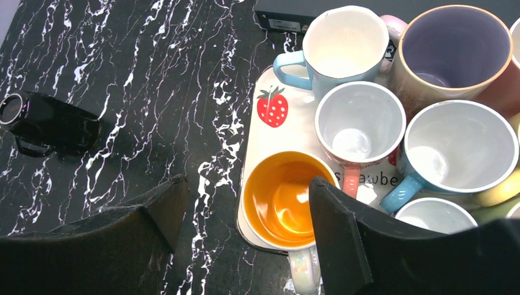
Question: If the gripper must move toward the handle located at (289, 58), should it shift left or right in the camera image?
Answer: right

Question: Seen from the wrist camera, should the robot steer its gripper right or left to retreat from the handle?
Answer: left

